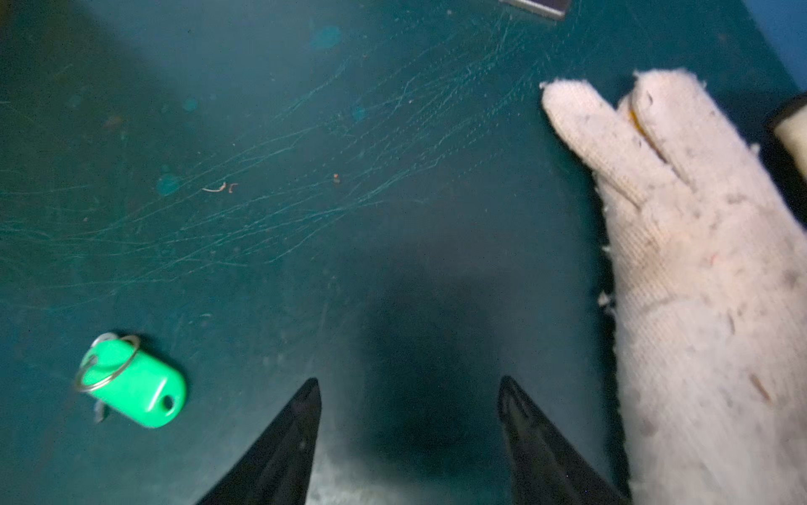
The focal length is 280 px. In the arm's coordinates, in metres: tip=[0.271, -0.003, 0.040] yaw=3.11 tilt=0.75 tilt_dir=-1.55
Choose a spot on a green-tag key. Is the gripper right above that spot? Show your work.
Green-tag key: pixel (133, 384)
Going straight down, the gripper lands at: (406, 388)
Gap right in the image ~ -0.121 m
Gap up in the image ~ 0.000 m
Image right, in the arm's axes = (cos(yaw), sin(yaw)) = (cos(3.11), sin(3.11)) = (-1.000, 0.032)
Image up, in the arm's axes = (-sin(yaw), cos(yaw)) = (-0.032, -1.000)
Move = gap right * image right + gap up * image up = -0.121 * (-1.000, 0.032) + 0.000 * (-0.032, -1.000) = (0.121, -0.004) m
Goal = tip + move = (0.271, -0.003) + (0.121, -0.004) = (0.392, -0.007) m
Distance to move = sqrt(0.121**2 + (-0.004)**2) = 0.121 m
Lined up (within 0.02 m)? 0.121 >= 0.02, so no
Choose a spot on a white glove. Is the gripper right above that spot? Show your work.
White glove: pixel (699, 262)
Going straight down, the gripper lands at: (406, 388)
Gap right in the image ~ 0.121 m
Gap up in the image ~ 0.050 m
Image right, in the arm's axes = (cos(yaw), sin(yaw)) = (cos(3.11), sin(3.11)) = (-1.000, 0.032)
Image up, in the arm's axes = (-sin(yaw), cos(yaw)) = (-0.032, -1.000)
Move = gap right * image right + gap up * image up = 0.121 * (-1.000, 0.032) + 0.050 * (-0.032, -1.000) = (-0.123, -0.046) m
Goal = tip + move = (0.271, -0.003) + (-0.123, -0.046) = (0.148, -0.049) m
Distance to move = sqrt((-0.123)**2 + (-0.046)**2) = 0.131 m
Lined up (within 0.02 m)? 0.131 >= 0.02, so no
